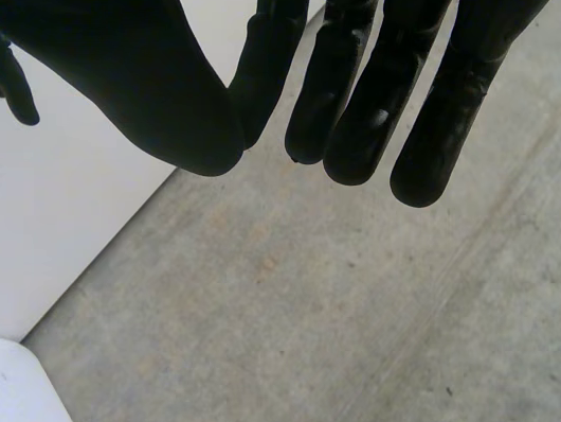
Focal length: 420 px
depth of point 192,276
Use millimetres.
about 764 millimetres
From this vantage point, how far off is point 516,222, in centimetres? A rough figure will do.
about 60 centimetres
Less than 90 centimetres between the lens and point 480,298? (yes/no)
yes
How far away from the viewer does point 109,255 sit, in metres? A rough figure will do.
about 0.86 metres
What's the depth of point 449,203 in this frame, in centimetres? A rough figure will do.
about 65 centimetres
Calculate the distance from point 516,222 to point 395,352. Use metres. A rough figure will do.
about 0.26 metres
